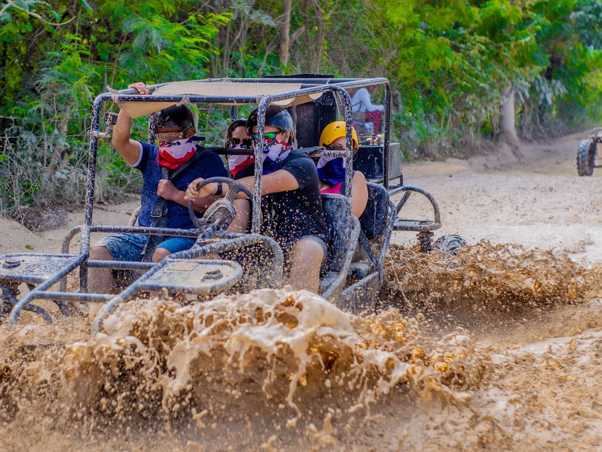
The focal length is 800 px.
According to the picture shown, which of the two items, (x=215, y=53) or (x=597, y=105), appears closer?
(x=215, y=53)

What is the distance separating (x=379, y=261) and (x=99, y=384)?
2.63 metres

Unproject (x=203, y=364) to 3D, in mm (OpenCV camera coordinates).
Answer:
(-400, 570, 3287)

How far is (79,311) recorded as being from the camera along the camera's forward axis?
421cm

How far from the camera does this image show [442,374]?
12.4 feet

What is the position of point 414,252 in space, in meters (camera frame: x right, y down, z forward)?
(0.90, 0.21, 6.41)

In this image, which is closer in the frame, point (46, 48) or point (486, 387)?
point (486, 387)

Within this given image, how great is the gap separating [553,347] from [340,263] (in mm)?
1324

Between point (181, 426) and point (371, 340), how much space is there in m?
0.89

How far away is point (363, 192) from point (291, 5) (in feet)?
30.0

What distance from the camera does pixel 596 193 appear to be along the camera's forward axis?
1229 centimetres

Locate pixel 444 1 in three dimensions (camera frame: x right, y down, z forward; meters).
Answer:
(2.87, -4.49, 16.28)

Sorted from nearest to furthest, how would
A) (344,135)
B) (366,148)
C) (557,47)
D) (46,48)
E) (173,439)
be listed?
(173,439) → (344,135) → (366,148) → (46,48) → (557,47)

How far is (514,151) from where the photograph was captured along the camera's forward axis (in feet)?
77.7

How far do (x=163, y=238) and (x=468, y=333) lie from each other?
2152mm

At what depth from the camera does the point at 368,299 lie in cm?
523

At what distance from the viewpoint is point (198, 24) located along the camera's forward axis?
432 inches

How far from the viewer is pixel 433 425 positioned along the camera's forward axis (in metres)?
3.42

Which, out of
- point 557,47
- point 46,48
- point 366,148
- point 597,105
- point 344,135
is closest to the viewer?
point 344,135

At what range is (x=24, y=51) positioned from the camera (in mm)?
9529

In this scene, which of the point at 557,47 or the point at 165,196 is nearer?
the point at 165,196

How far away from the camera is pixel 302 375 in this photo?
10.9ft

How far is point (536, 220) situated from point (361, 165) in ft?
12.5
